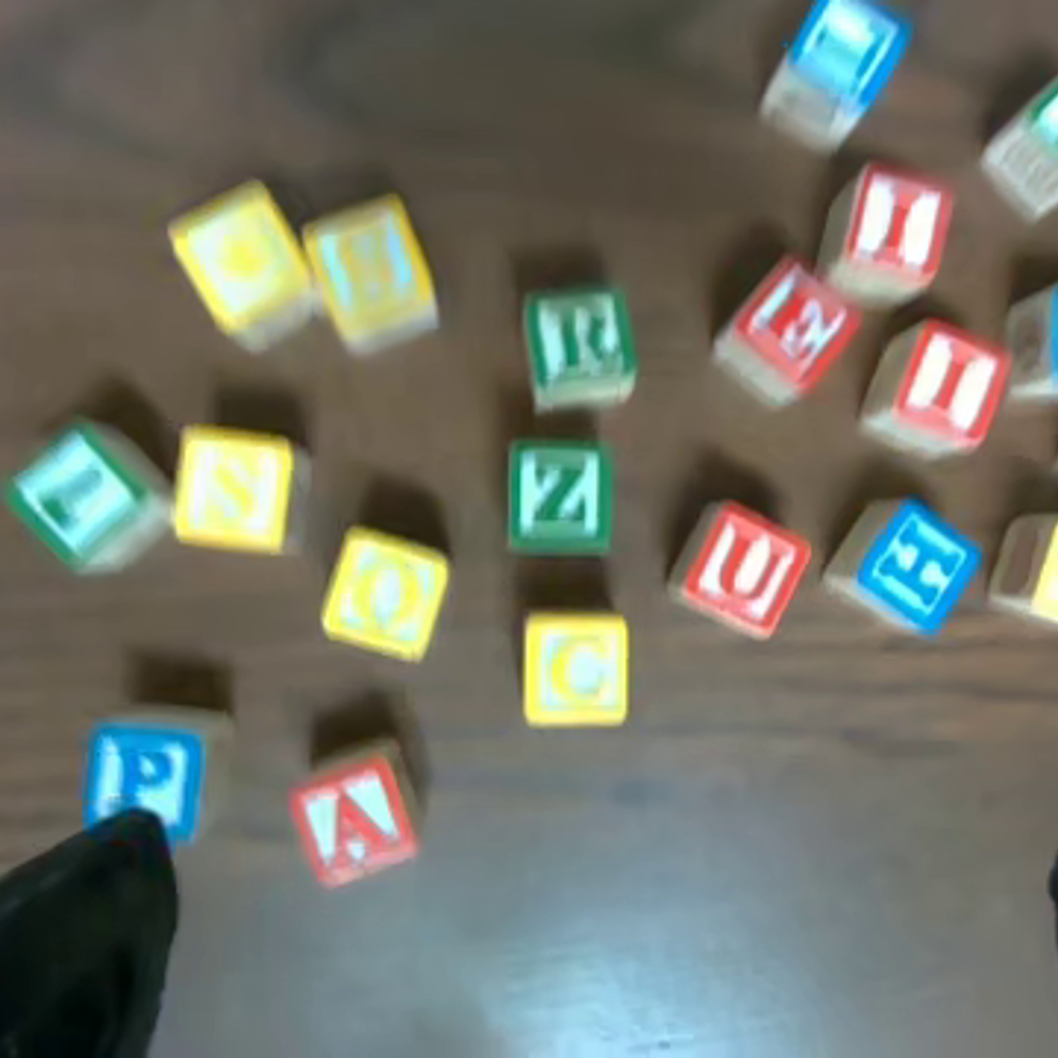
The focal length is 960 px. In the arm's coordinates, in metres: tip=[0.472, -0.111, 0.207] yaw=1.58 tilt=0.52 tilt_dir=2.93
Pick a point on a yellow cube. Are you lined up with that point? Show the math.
Yellow cube: at (577, 642)
Where the gripper would land: (523, 679)
Offset right in the picture ≈ 0.015 m
Offset up in the picture ≈ 0.011 m
Picture right, in the arm's axes = (cos(yaw), sin(yaw)) = (cos(1.58), sin(1.58)) = (-0.009, 1.000)
Picture up, in the arm's axes = (-sin(yaw), cos(yaw)) = (-1.000, -0.009)
Move = offset right × picture right + offset up × picture up = 0.015 × (-0.009, 1.000) + 0.011 × (-1.000, -0.009) = (-0.011, 0.015) m
Goal = tip + move = (0.472, -0.111) + (-0.011, 0.015) = (0.461, -0.096) m
Length of the move = √((-0.011)² + 0.015²) = 0.019 m
Lined up (within 0.02 m)? 0.019 < 0.02, so yes
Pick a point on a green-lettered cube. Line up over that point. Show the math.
Green-lettered cube: at (556, 471)
Where the gripper would land: (523, 679)
Offset right in the picture ≈ 0.009 m
Offset up in the picture ≈ 0.060 m
Picture right, in the arm's axes = (cos(yaw), sin(yaw)) = (cos(1.58), sin(1.58)) = (-0.009, 1.000)
Picture up, in the arm's axes = (-sin(yaw), cos(yaw)) = (-1.000, -0.009)
Move = offset right × picture right + offset up × picture up = 0.009 × (-0.009, 1.000) + 0.060 × (-1.000, -0.009) = (-0.060, 0.008) m
Goal = tip + move = (0.472, -0.111) + (-0.060, 0.008) = (0.412, -0.103) m
Length of the move = √((-0.060)² + 0.008²) = 0.061 m
Already lined up (within 0.02 m)? 0.061 ≥ 0.02, so no
